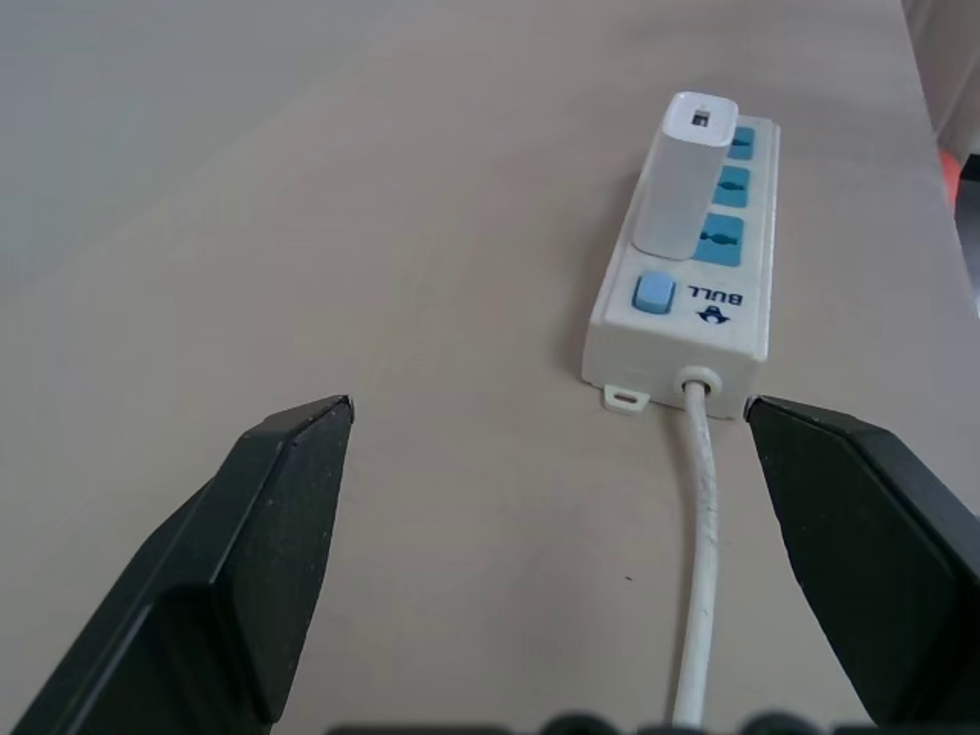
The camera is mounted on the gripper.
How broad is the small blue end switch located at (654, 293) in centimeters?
1.2
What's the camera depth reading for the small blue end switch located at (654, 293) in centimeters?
19.7
